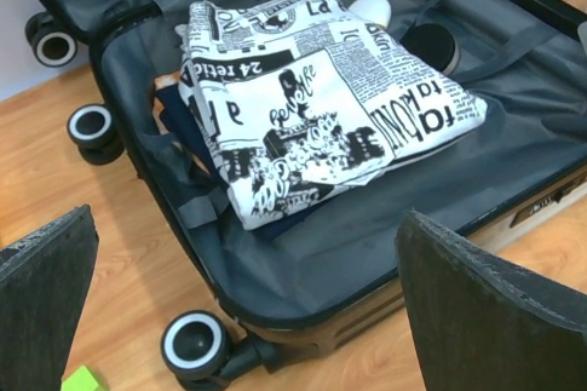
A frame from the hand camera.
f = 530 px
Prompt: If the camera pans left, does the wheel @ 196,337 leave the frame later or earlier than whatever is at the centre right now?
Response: Later.

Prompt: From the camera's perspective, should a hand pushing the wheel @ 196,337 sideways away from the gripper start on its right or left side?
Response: Right.

